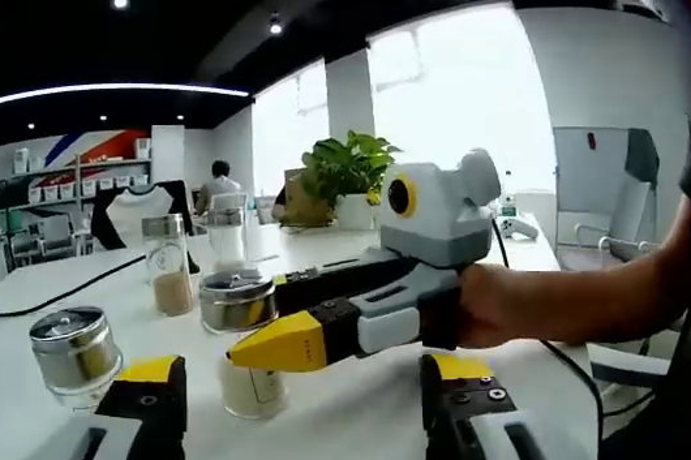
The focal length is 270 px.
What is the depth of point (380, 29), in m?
2.259
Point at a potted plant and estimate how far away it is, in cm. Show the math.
Pixel: (342, 175)
Opposite edges: (331, 207), (357, 133)
Size in the image = sqrt((357 - 331)^2 + (207 - 133)^2) = 78 px
Actual size ≈ 29.3 cm
Distance from the camera = focal length * actual size / size in the image = 270 * 29.3 / 78 = 101.4 cm
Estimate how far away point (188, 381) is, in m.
0.181
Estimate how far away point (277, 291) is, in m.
0.182
